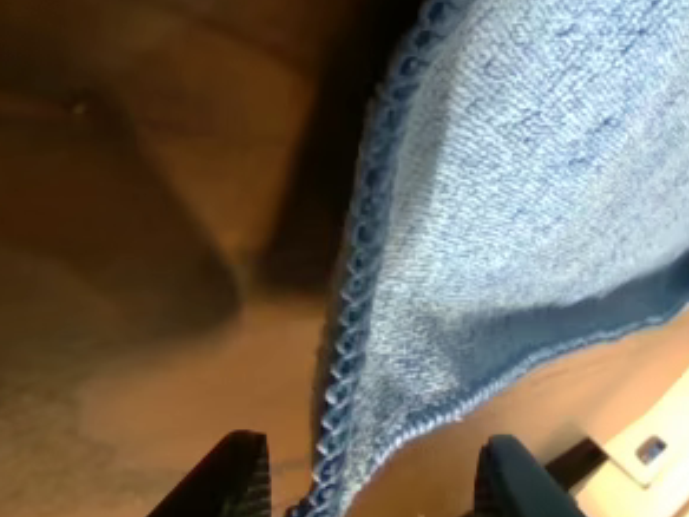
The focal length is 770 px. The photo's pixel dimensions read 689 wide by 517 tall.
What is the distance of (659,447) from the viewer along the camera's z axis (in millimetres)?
3440

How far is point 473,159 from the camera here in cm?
11.0

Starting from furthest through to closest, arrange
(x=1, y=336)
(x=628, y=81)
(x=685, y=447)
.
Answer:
(x=685, y=447), (x=628, y=81), (x=1, y=336)

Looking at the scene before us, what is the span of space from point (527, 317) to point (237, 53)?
0.410 feet

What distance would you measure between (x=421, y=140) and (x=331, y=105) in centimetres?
1.4

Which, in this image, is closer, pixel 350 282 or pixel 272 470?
pixel 350 282

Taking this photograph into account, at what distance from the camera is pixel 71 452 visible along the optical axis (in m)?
0.099

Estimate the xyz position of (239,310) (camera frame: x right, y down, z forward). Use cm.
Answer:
(-1.4, 0.7, 10.4)

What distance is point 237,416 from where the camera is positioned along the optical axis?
12.7 cm

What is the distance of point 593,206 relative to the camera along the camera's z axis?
0.530 feet

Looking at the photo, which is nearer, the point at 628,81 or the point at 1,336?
the point at 1,336

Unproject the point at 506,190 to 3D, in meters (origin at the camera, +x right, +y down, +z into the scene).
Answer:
(0.026, -0.011, 0.124)

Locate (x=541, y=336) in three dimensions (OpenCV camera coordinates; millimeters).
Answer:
(48, 19, 185)

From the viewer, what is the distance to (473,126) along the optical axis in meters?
0.104

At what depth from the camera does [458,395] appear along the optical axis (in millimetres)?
140

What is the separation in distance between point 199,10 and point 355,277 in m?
0.035

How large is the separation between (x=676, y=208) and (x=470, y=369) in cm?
10.9

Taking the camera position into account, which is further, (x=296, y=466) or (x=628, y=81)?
(x=296, y=466)

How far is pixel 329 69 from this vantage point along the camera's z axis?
81 mm

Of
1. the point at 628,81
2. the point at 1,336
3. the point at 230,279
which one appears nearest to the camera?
the point at 1,336

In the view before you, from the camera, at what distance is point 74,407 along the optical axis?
0.305 ft
